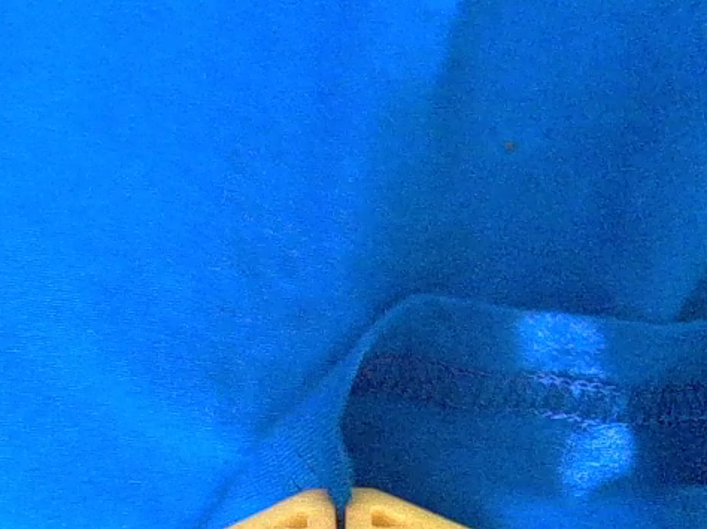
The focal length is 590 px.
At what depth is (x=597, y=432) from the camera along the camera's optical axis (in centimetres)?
10.6

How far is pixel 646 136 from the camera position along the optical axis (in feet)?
0.331

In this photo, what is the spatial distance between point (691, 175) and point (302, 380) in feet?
0.249

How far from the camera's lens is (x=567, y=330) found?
10.3cm

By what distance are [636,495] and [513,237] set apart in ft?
0.174

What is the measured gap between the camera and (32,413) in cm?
11.8

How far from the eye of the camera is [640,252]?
0.337 feet

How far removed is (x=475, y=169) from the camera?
0.102m

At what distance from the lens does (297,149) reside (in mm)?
104

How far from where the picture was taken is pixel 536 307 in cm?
10.6

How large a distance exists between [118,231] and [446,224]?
0.061 metres

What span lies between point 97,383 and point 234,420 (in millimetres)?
29

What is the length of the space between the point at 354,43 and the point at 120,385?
0.257 ft

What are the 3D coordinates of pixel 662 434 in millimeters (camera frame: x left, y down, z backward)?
(-56, 31, -106)

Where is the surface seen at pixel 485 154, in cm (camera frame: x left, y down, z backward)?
(-2.2, -1.9, -10.2)

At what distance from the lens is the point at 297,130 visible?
0.103 metres

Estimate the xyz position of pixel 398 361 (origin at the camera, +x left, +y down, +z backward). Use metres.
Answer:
(-0.008, 0.018, -0.108)
